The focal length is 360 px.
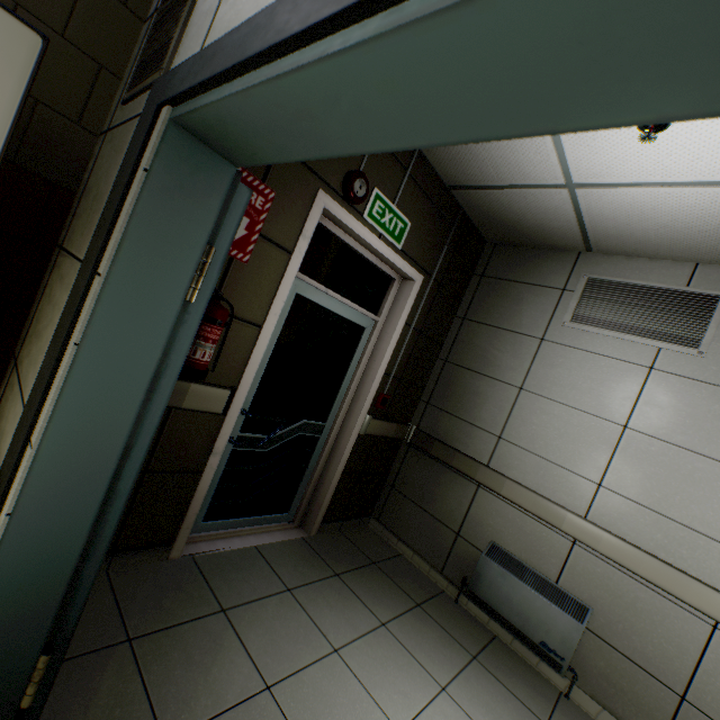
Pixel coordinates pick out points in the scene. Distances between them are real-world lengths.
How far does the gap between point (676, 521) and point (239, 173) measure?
332 centimetres

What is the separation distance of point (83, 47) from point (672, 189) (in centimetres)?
300

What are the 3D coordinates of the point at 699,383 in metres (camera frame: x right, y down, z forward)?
(2.41, 0.16, 2.55)

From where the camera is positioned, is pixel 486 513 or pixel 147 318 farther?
pixel 486 513

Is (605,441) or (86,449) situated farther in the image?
(605,441)

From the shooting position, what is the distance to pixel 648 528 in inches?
99.9

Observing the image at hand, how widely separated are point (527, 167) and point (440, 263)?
110cm

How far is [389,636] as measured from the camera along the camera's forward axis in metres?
2.44

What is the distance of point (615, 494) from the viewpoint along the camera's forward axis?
269 cm

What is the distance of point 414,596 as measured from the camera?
298cm

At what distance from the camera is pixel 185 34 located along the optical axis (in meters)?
1.00

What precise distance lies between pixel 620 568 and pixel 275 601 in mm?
2426

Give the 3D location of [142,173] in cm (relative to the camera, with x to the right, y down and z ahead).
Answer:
(-56, -48, 93)

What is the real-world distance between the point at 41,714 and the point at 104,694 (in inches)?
11.7

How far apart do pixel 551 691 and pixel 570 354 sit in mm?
2499

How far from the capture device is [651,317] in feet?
9.19

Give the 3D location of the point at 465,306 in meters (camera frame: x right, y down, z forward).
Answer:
(1.12, -0.57, 3.84)

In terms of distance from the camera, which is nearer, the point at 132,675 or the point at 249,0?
the point at 249,0

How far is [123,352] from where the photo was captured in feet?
3.34

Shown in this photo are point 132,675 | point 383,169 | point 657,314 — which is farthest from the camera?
point 657,314

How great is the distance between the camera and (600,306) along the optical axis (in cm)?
304

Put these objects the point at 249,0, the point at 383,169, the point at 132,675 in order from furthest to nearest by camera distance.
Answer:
the point at 383,169 > the point at 132,675 > the point at 249,0

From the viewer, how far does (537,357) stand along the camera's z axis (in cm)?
327
